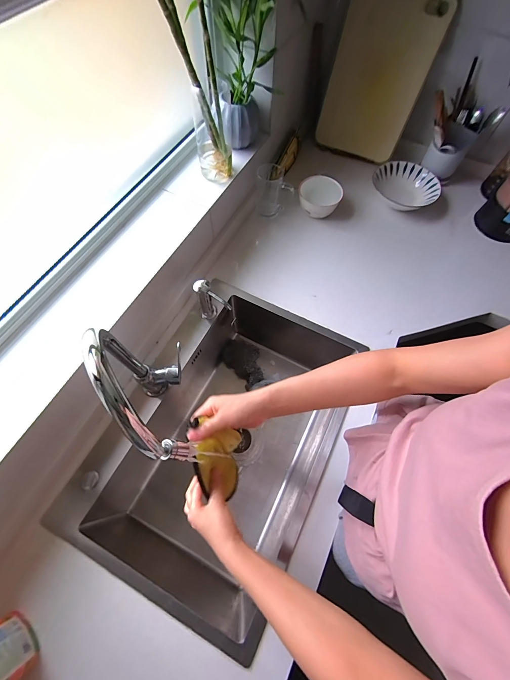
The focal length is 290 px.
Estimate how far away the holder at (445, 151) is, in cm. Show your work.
Edges: (461, 125), (430, 171)
True size ≈ 16.9 cm
Size in the image = √((461 - 430)² + (171 - 125)²) = 55 px
Distance from the camera = focal length × true size / size in the image = 290 × 16.9 / 55 = 89.1 cm
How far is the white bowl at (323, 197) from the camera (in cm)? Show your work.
Edges: (298, 196), (343, 196)
True size ≈ 13.6 cm
Size in the image = 343 - 298 = 45 px
Distance from the camera = focal length × true size / size in the image = 290 × 13.6 / 45 = 87.6 cm
